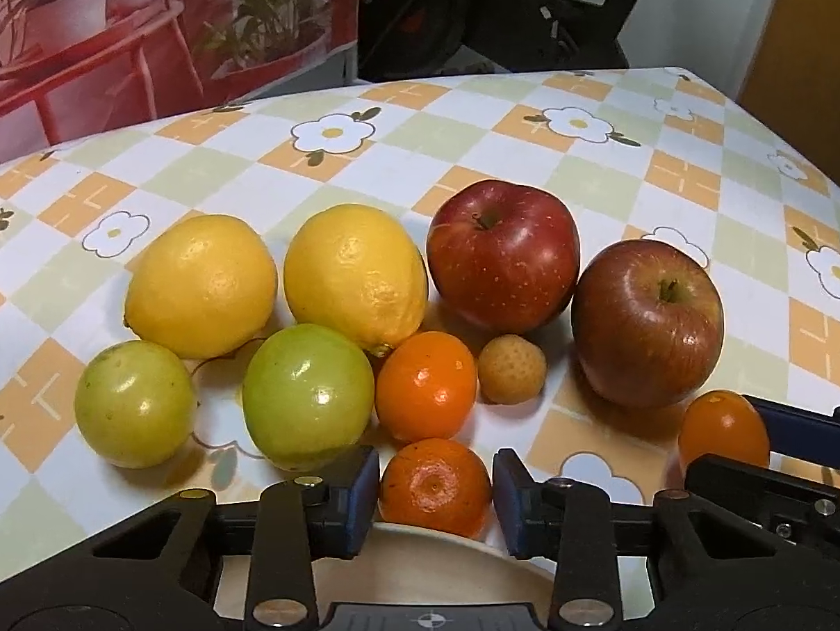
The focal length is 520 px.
<question>Check whether the small yellow-brown fruit measures more than 40 millimetres from side to side.</question>
<answer>Nope.</answer>
